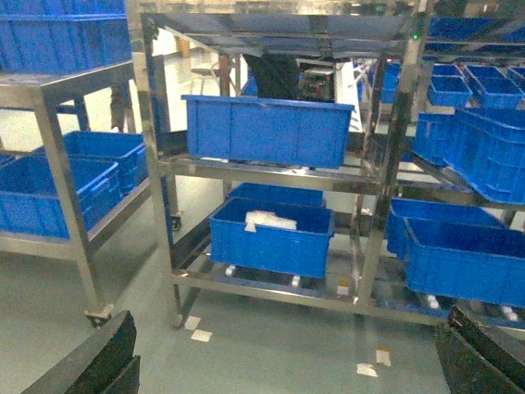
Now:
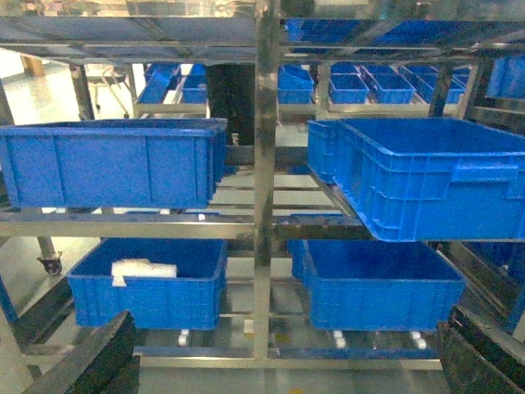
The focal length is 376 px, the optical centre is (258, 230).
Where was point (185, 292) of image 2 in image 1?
[303, 243]
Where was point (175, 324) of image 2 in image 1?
[289, 269]
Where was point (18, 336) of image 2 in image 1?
[172, 259]
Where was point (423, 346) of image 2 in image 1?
[515, 319]
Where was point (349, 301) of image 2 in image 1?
[446, 269]
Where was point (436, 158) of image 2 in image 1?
out of view
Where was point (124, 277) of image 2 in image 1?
[255, 225]
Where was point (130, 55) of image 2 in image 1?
[276, 46]
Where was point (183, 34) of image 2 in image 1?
[340, 29]
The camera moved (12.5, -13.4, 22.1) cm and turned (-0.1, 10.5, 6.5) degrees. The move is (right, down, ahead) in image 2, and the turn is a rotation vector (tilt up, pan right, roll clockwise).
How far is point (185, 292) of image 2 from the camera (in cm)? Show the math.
Match in image 1: (303, 243)
Lens distortion: small
With the camera's turn undone = (303, 243) rotated by (0.1, -10.5, -6.5) degrees = (235, 241)
Shift in y = 241 - 292 = -51 px
Pixels from centre = 241 - 230 = 11 px
Depth = (focal length · move down - pixels from centre · move ahead) / shift = (376 · (-13.4) - 11 · 22.1) / (-51) = (-5038.4 - 243.1) / (-51) = -5281.5 / (-51) = 103.6 cm
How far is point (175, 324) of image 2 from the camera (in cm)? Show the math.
Match in image 1: (289, 269)
Lens distortion: small
With the camera's turn undone = (289, 269) rotated by (0.1, -10.5, -6.5) degrees = (224, 269)
Shift in y = 269 - 324 = -55 px
Pixels from centre = 269 - 230 = 39 px
Depth = (focal length · move down - pixels from centre · move ahead) / shift = (376 · (-13.4) - 39 · 22.1) / (-55) = (-5038.4 - 861.9) / (-55) = -5900.3 / (-55) = 107.3 cm
